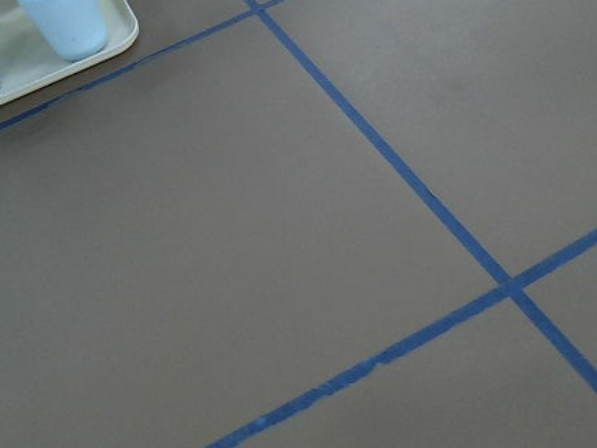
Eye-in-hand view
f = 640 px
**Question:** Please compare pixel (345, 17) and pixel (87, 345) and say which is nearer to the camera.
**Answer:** That would be pixel (87, 345).

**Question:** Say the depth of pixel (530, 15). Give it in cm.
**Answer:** About 58.6 centimeters.

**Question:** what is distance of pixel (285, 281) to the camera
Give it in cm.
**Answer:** I'd say 45.7 centimeters.

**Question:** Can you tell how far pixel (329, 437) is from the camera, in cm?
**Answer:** 38.7 centimeters or so.

